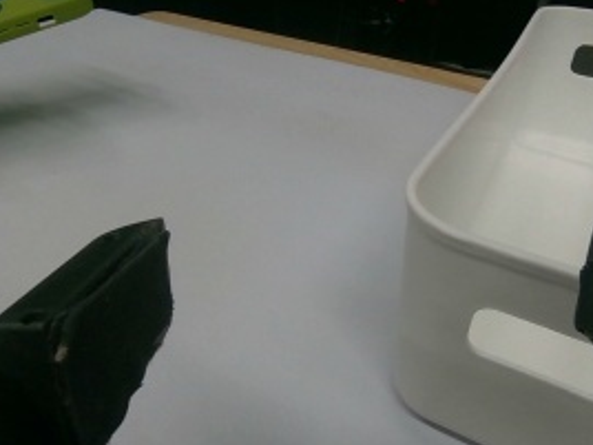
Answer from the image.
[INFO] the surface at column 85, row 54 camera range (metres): 0.513
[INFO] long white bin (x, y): column 521, row 275
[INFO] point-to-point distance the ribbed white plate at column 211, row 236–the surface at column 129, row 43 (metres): not in the image
